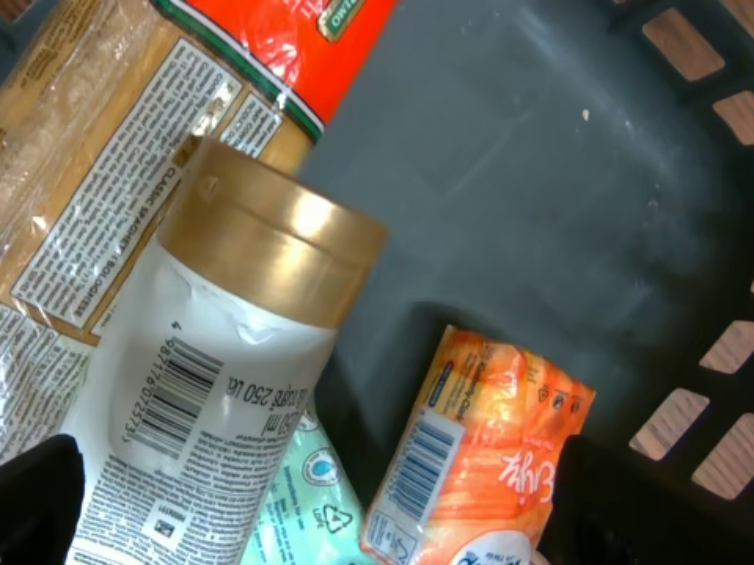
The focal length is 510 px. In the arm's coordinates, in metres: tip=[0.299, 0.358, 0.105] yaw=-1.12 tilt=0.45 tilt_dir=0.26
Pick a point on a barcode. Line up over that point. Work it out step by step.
Barcode: at (190, 371)
Where the gripper would land: (297, 429)
Error right in the picture ≈ -0.024 m
Error up in the picture ≈ 0.015 m
Picture right, in the arm's axes = (cos(yaw), sin(yaw)) = (cos(-1.12), sin(-1.12)) = (0.436, -0.900)
Picture up, in the arm's axes = (-sin(yaw), cos(yaw)) = (0.900, 0.436)
Move = error right * picture right + error up * picture up = -0.024 * (0.436, -0.900) + 0.015 * (0.900, 0.436) = (0.003, 0.028) m
New position = tip + move = (0.299, 0.358) + (0.003, 0.028) = (0.302, 0.386) m
Distance to move = sqrt(0.003^2 + 0.028^2) = 0.028 m
Lined up before the move (within 0.02 m)? 0.028 >= 0.02, so no
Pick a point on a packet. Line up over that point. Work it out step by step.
Packet: at (459, 510)
Where the gripper would land: (297, 429)
Error right in the picture ≈ 0.046 m
Error up in the picture ≈ -0.029 m
Picture right, in the arm's axes = (cos(yaw), sin(yaw)) = (cos(-1.12), sin(-1.12)) = (0.436, -0.900)
Picture up, in the arm's axes = (-sin(yaw), cos(yaw)) = (0.900, 0.436)
Move = error right * picture right + error up * picture up = 0.046 * (0.436, -0.900) + (-0.029) * (0.900, 0.436) = (-0.006, -0.054) m
New position = tip + move = (0.299, 0.358) + (-0.006, -0.054) = (0.293, 0.304) m
Distance to move = sqrt((-0.006)^2 + (-0.054)^2) = 0.054 m
Lined up before the move (within 0.02 m)? 0.054 >= 0.02, so no
